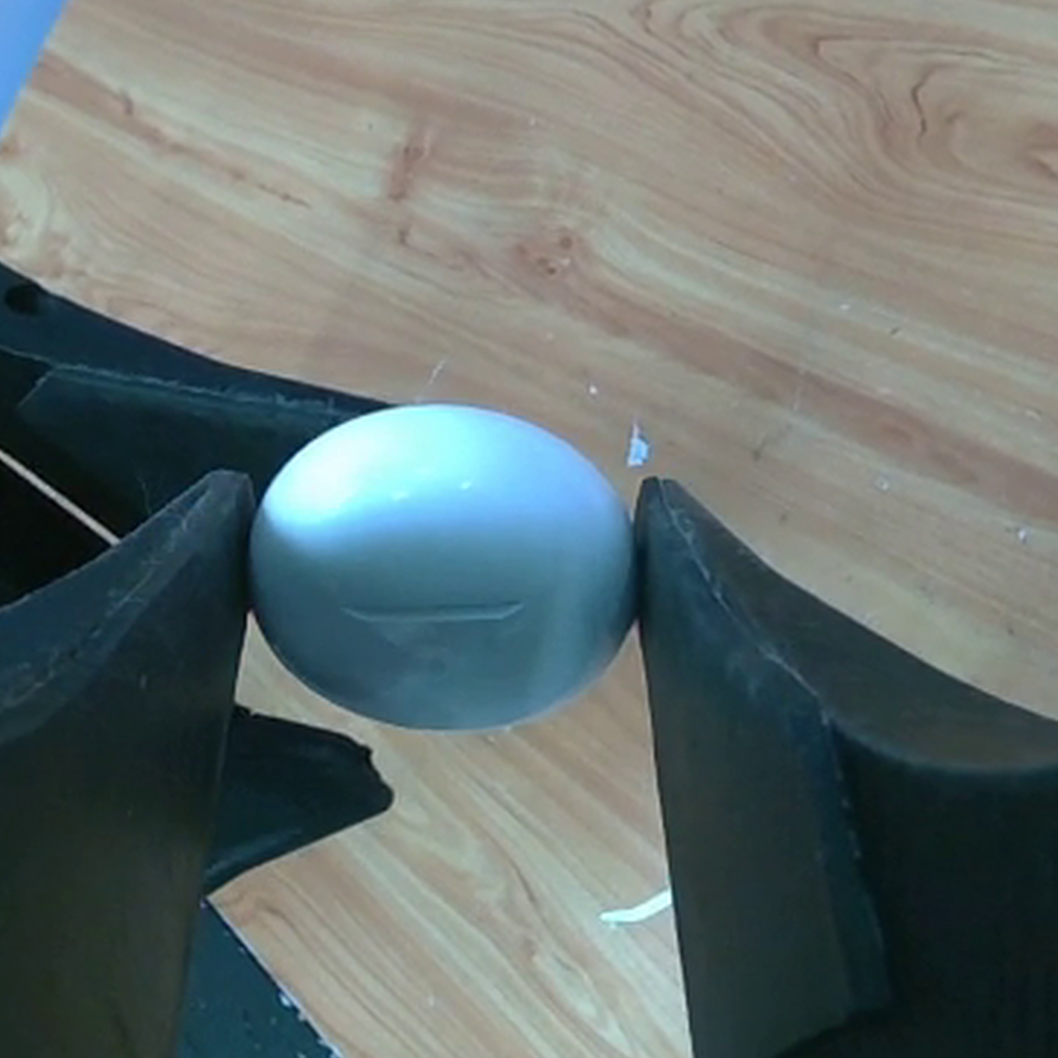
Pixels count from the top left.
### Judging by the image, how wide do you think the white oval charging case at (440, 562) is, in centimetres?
4.5 centimetres.

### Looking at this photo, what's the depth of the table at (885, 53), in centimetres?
36.4 centimetres.

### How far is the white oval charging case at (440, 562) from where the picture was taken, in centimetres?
12.5 centimetres.

